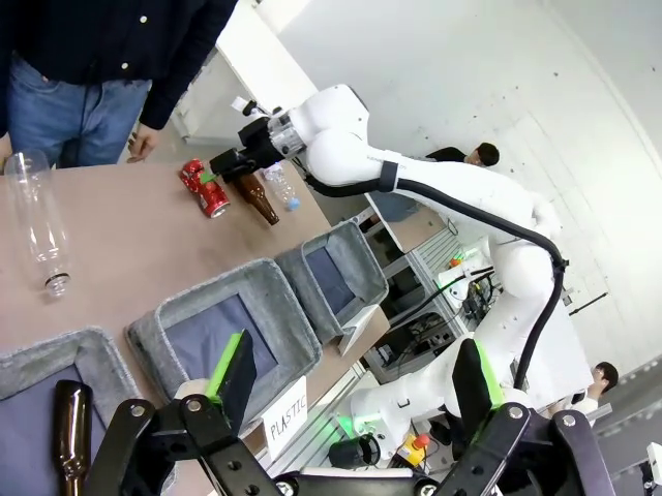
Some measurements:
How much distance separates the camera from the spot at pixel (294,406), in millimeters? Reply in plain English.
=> From the viewpoint of this photo, the spot at pixel (294,406) is 595 millimeters away.
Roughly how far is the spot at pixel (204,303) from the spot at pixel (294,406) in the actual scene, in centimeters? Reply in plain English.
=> The real-world distance between the spot at pixel (204,303) and the spot at pixel (294,406) is approximately 24 centimeters.
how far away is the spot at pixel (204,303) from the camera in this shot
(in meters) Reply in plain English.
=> From the viewpoint of this photo, the spot at pixel (204,303) is 0.63 meters away.
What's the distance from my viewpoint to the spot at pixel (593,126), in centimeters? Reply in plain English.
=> The range from the camera to the spot at pixel (593,126) is 237 centimeters.
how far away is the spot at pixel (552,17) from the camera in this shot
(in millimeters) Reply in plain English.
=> The spot at pixel (552,17) appears at a camera distance of 2284 millimeters.
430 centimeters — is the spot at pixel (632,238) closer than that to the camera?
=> Yes.
